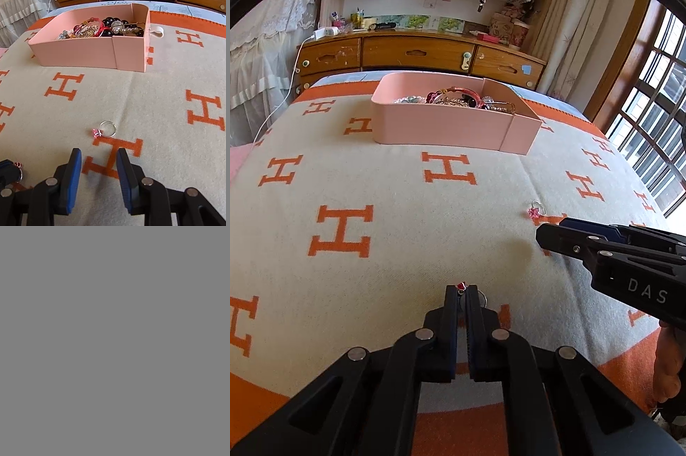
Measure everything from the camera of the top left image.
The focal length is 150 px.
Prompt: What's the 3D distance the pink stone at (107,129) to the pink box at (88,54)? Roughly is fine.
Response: around 10 cm

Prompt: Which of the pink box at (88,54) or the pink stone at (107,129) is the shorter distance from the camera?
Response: the pink stone

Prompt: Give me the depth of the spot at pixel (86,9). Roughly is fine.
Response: around 24 cm

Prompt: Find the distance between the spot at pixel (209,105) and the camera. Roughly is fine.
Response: around 14 cm

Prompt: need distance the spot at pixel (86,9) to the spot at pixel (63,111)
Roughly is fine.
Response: around 21 cm

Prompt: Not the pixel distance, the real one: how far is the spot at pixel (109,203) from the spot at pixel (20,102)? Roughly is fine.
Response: around 17 cm

